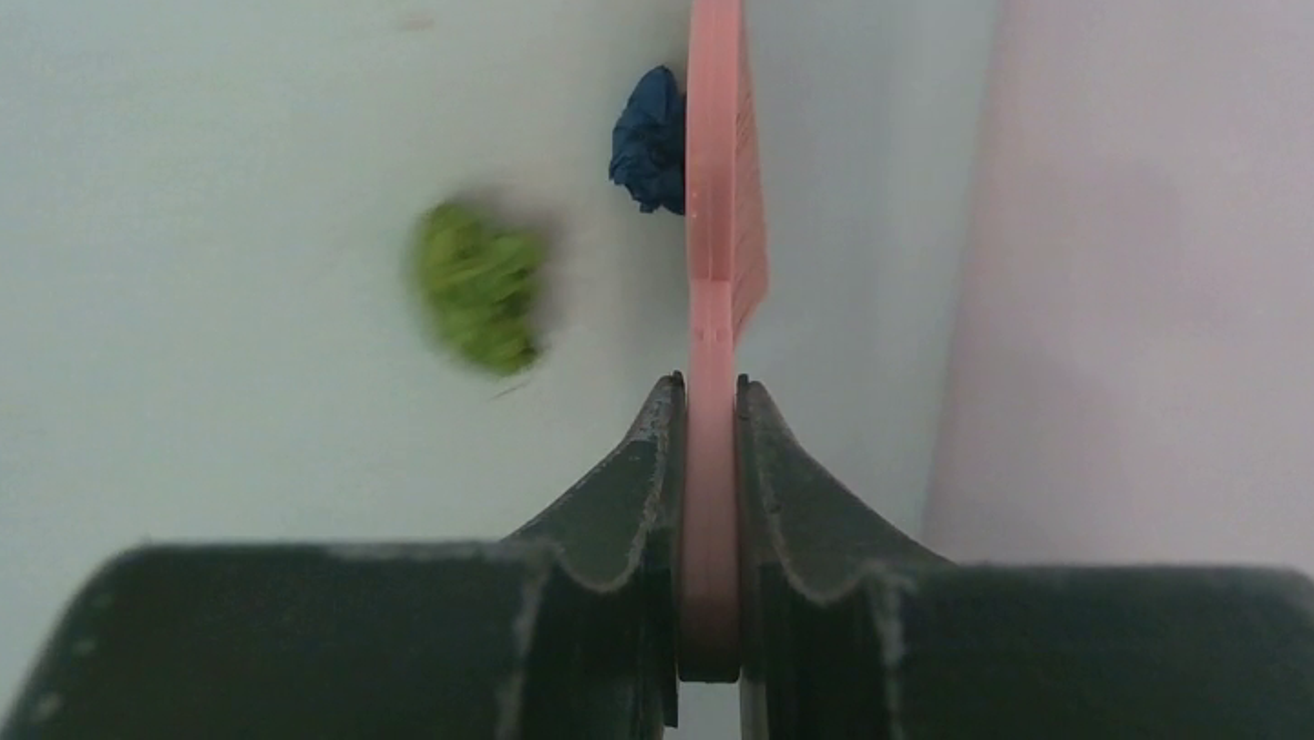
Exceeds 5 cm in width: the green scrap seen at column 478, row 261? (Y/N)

N

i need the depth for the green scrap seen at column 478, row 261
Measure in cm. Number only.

19.8

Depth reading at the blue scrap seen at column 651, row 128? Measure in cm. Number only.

22.0

